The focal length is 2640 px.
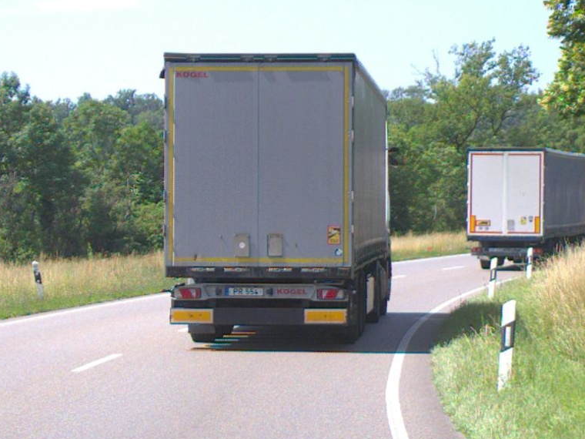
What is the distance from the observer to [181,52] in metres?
34.4

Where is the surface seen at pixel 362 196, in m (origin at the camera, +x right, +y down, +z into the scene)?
(0.89, -0.30, 34.09)

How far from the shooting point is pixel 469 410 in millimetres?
23350

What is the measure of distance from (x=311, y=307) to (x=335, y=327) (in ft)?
2.47

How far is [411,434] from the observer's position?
20.7 m

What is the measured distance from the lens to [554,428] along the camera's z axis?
62.5 feet

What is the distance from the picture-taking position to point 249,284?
1356 inches

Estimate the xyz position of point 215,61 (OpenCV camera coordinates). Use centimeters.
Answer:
(-100, -205, 3448)

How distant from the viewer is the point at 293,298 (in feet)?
114

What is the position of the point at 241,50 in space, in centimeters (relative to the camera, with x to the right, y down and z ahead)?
(-67, -220, 3451)

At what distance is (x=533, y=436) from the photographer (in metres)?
18.6

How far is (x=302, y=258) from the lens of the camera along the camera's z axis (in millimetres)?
34396

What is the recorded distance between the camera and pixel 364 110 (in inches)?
1343
